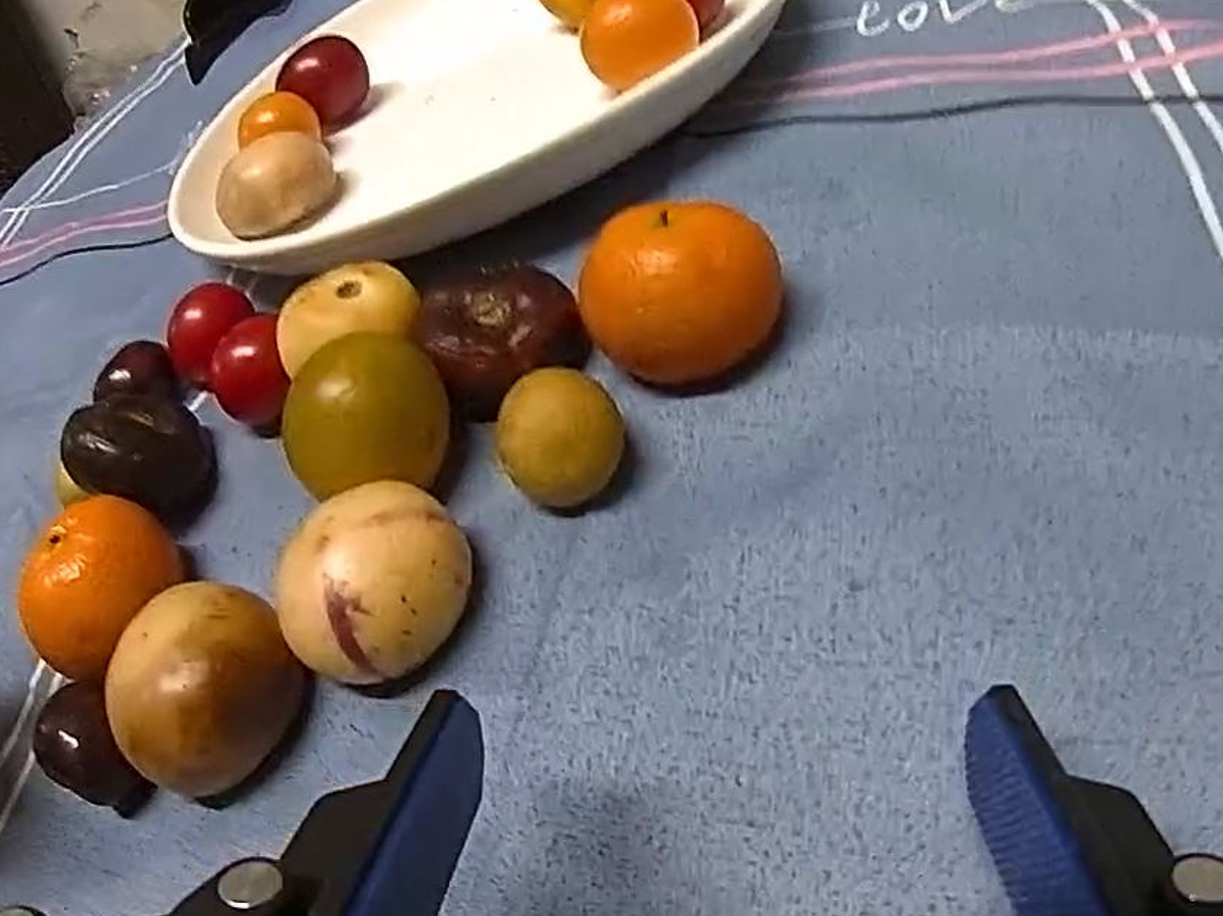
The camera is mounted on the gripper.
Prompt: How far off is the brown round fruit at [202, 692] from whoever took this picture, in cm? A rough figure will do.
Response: 14 centimetres.

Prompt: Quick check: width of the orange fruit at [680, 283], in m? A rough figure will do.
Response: 0.04 metres.

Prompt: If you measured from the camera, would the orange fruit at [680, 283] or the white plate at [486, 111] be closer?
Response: The orange fruit.

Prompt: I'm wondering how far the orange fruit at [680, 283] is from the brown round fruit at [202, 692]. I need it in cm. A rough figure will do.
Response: 12 centimetres.

